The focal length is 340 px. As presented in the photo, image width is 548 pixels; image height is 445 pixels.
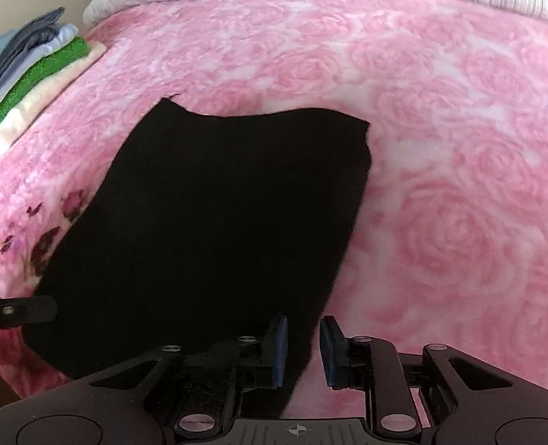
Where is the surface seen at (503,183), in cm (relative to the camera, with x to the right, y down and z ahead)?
(20.5, -3.8, 25.7)

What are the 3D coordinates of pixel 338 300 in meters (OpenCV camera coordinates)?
(0.041, 0.050, 0.215)

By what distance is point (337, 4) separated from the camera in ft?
1.777

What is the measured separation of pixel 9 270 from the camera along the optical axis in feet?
0.973

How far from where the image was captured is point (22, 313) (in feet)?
0.622

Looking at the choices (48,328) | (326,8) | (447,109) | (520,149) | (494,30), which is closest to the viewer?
(48,328)

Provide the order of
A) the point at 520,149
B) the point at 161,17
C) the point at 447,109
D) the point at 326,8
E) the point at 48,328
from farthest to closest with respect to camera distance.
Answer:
the point at 161,17 → the point at 326,8 → the point at 447,109 → the point at 520,149 → the point at 48,328

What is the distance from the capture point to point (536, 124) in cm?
29.9

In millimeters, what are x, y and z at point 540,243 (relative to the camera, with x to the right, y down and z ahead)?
(213, 14, 214)

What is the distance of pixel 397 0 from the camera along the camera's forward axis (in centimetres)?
52.0

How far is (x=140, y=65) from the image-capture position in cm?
54.3

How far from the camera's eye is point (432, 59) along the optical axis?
397mm

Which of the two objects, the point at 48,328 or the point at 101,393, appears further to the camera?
the point at 48,328

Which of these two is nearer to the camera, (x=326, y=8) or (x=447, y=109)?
(x=447, y=109)

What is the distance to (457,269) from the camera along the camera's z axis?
218mm

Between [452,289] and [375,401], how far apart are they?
180 mm

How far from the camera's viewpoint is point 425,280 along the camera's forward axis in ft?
0.716

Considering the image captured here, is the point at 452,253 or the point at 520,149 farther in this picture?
the point at 520,149

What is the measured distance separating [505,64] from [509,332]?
404mm

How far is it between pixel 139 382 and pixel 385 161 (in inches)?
10.76

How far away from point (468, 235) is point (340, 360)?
192 mm

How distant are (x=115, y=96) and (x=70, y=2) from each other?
1593mm

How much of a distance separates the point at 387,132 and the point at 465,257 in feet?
0.500
